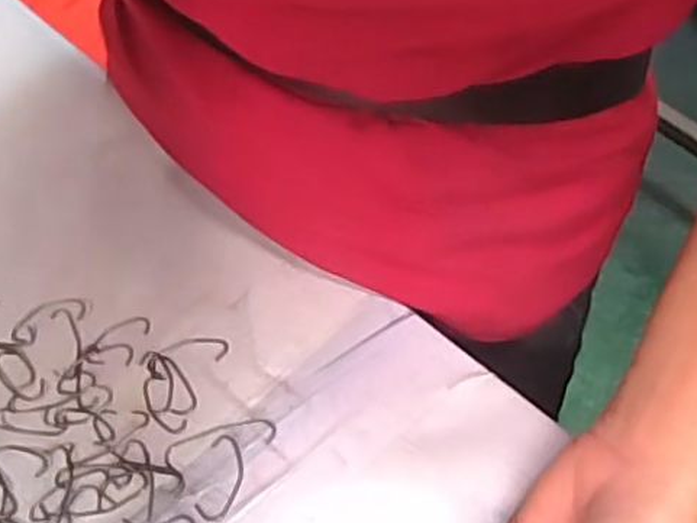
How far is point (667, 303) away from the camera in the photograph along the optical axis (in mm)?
301

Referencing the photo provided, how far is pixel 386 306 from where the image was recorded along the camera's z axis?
1.307ft

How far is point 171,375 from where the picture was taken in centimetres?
38.2

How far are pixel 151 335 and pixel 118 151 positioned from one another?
11.9 cm

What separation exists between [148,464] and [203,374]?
0.160 ft

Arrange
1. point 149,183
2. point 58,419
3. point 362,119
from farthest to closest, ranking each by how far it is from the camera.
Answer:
point 149,183 > point 58,419 > point 362,119

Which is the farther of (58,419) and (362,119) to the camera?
(58,419)

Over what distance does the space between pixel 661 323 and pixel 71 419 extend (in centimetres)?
25.9

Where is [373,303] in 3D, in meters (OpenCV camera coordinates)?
(0.012, 0.021, 0.401)

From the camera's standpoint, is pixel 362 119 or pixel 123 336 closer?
pixel 362 119

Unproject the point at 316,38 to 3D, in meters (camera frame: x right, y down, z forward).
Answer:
(-0.011, -0.080, 0.304)

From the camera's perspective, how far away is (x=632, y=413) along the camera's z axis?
0.935 feet

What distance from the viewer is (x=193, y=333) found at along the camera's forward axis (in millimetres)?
396

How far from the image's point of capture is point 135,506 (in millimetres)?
346

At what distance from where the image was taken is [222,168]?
39.0 centimetres

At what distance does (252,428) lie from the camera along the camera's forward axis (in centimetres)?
36.3

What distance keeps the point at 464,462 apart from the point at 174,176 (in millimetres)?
224

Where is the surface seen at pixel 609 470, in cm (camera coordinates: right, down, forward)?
(9.2, 7.4, 28.0)

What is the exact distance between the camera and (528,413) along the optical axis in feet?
1.175

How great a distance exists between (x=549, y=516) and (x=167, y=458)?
6.61 inches

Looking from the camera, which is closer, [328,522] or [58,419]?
[328,522]

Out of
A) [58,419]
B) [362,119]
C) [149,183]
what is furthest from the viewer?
[149,183]

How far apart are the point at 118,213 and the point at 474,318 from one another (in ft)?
0.644
